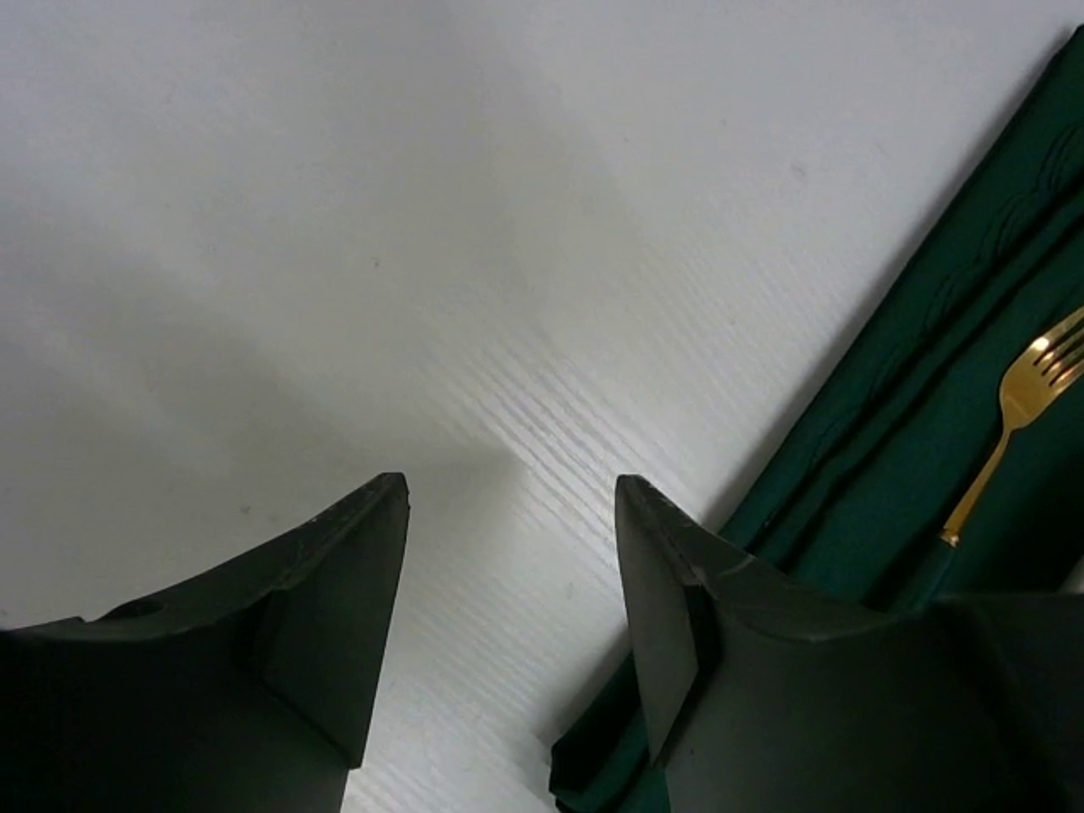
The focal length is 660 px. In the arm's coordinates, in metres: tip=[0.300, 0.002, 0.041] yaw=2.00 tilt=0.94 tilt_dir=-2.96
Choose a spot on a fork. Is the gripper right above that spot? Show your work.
Fork: at (1047, 368)
Where the gripper would land: (486, 477)
Gap right in the picture: about 0.203 m
Gap up in the picture: about 0.032 m
Picture right, in the arm's axes = (cos(yaw), sin(yaw)) = (cos(2.00), sin(2.00)) = (-0.416, 0.909)
Picture up, in the arm's axes = (-sin(yaw), cos(yaw)) = (-0.909, -0.416)
Move = gap right * picture right + gap up * picture up = 0.203 * (-0.416, 0.909) + 0.032 * (-0.909, -0.416) = (-0.114, 0.171) m
New position = tip + move = (0.300, 0.002) + (-0.114, 0.171) = (0.186, 0.173) m
Length of the move = sqrt((-0.114)^2 + 0.171^2) = 0.206 m
Lined up (within 0.02 m)? 0.206 >= 0.02, so no
